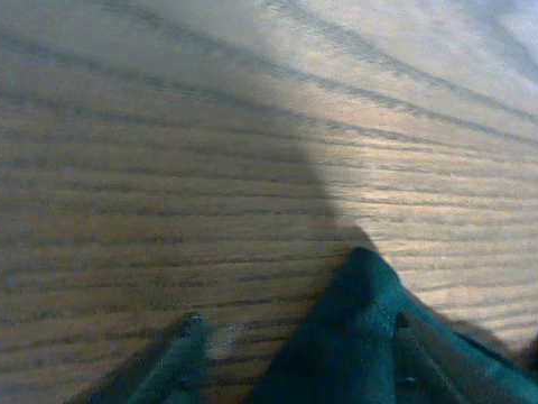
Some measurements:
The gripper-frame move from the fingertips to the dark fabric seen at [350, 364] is 17 mm right, 11 mm down and 1 mm back.
